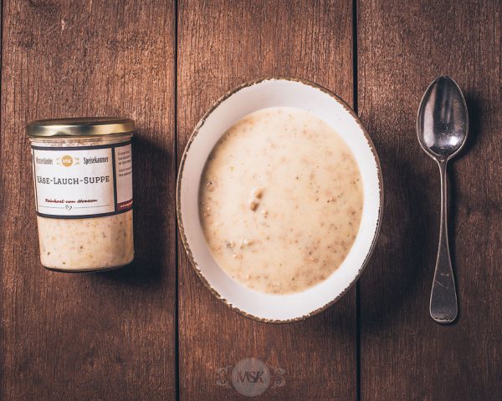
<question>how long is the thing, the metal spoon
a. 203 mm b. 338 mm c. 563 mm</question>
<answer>a.</answer>
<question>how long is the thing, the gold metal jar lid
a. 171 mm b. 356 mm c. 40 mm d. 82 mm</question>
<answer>d.</answer>
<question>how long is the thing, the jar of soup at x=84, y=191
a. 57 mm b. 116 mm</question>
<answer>b.</answer>
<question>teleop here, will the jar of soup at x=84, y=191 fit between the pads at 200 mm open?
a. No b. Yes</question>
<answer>b.</answer>
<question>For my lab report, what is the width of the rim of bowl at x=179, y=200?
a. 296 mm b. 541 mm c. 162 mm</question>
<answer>c.</answer>
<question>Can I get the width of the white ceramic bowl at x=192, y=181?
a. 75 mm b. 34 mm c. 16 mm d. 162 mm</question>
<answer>d.</answer>
